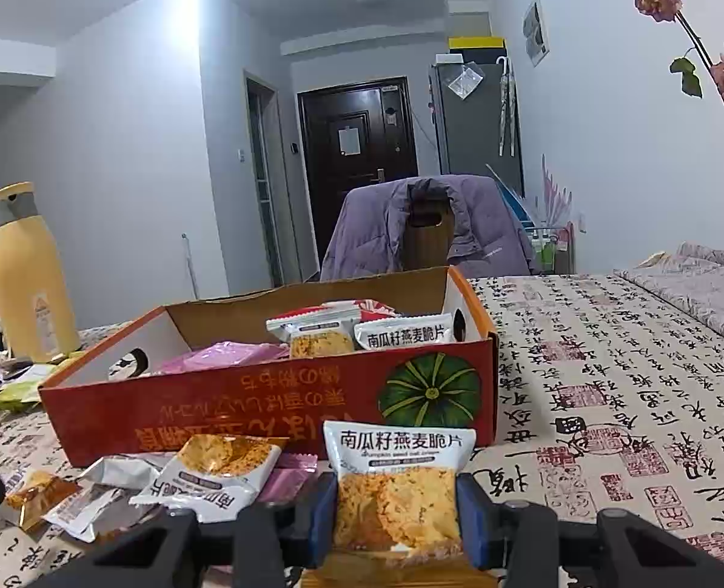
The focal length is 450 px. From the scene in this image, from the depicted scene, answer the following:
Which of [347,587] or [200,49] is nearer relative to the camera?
[347,587]

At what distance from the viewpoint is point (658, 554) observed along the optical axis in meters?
0.060

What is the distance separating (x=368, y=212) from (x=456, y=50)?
237.5 cm

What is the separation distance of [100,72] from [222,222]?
1588mm

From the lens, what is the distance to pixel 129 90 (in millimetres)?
2638

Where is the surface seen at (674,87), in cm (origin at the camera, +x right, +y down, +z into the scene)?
(76.0, -57.4, 85.8)

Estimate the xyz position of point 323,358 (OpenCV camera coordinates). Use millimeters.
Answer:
(-21, 35, 245)

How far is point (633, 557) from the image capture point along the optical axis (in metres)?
0.058

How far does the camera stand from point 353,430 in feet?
0.525

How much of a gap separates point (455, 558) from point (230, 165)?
3302mm

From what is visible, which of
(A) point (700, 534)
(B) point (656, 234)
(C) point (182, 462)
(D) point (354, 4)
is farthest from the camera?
(D) point (354, 4)

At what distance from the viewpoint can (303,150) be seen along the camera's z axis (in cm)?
478.3

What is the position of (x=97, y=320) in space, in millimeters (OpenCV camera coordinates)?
(-2030, 118, 3038)

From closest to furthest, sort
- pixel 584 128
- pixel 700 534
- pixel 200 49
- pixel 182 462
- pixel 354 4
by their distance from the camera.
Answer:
pixel 700 534 < pixel 182 462 < pixel 584 128 < pixel 200 49 < pixel 354 4

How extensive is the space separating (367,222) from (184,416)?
41.71 inches

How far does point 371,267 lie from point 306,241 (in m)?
3.602

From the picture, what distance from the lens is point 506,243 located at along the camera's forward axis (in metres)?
1.202

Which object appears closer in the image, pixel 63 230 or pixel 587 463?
pixel 587 463

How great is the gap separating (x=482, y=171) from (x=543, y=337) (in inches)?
109.73

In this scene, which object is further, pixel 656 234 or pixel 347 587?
pixel 656 234

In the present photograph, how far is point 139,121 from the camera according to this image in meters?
2.685

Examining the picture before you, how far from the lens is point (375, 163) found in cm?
474.0

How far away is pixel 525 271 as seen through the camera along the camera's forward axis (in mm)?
1207
